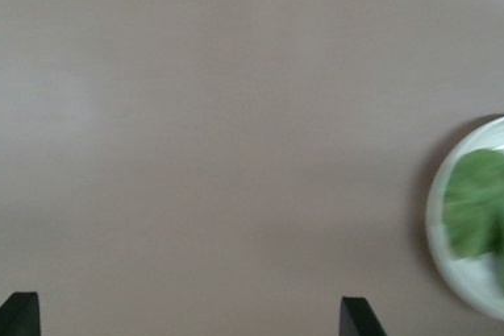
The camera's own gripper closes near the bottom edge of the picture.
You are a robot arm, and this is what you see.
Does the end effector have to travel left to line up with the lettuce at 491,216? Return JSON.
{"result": false}
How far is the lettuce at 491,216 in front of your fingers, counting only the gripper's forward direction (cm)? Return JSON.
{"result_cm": 30.8}
